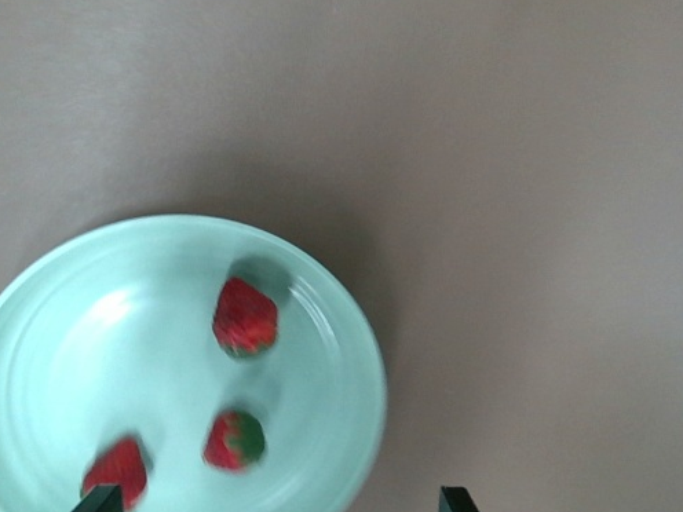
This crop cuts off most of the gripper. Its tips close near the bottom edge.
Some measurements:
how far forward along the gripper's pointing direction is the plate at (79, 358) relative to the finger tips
Approx. 0.094 meters.

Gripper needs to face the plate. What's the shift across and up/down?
Left by 0.104 meters, up by 0.024 meters.

